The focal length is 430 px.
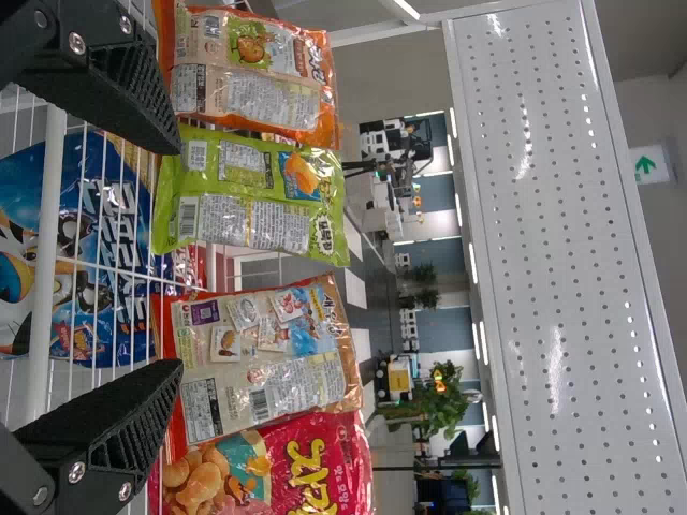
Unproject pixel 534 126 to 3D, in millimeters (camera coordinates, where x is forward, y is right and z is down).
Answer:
(520, 230, -160)

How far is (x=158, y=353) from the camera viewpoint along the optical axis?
0.452 meters

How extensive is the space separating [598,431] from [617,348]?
0.301ft

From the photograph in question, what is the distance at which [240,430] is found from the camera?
459 mm

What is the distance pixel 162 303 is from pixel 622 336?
50.1 cm

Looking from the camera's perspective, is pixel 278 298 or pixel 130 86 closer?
pixel 130 86

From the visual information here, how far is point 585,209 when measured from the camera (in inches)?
19.17

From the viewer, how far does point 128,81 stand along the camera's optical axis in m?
0.117

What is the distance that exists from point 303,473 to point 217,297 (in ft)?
0.709

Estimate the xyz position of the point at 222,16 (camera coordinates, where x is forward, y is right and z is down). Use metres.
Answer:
(0.497, -0.149, -0.283)

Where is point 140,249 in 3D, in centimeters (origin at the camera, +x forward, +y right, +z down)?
(48.1, -23.8, -0.6)

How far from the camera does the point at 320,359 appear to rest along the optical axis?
1.568 ft

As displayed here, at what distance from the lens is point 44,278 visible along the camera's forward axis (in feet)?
1.054

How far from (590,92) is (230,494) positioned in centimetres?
61.8

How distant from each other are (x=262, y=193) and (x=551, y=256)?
0.342 meters

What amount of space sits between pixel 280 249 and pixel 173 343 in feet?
0.510

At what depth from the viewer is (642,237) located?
467 mm

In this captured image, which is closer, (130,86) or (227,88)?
(130,86)

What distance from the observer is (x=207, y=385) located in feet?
1.436

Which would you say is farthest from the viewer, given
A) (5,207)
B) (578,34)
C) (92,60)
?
(578,34)

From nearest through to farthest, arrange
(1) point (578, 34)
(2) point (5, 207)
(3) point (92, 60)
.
1. (3) point (92, 60)
2. (2) point (5, 207)
3. (1) point (578, 34)

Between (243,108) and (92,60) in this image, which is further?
(243,108)

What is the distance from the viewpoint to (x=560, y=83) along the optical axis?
20.70 inches
